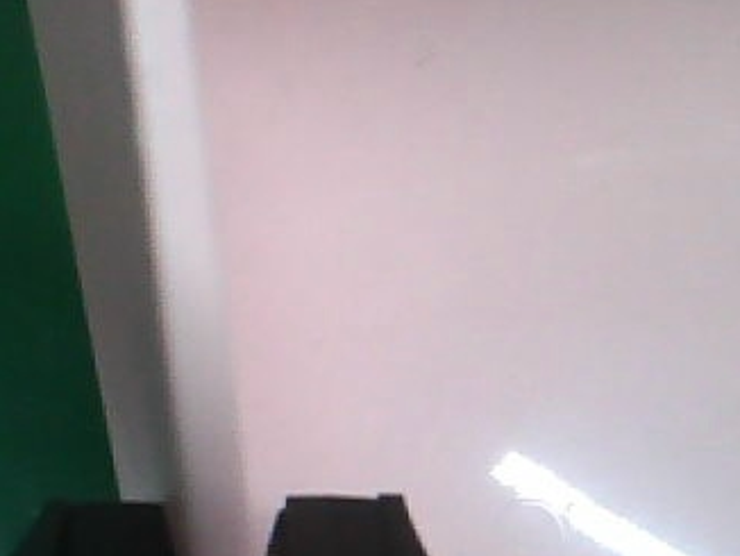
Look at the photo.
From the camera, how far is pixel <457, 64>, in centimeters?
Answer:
About 23.0 cm.
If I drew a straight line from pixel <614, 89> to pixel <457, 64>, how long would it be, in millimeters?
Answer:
About 34 mm.
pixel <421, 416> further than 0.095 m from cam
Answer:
Yes.
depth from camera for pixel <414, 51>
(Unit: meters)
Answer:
About 0.227 m.
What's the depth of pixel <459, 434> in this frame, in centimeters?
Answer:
About 21.3 cm.
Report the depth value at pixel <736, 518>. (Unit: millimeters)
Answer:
About 227 mm.
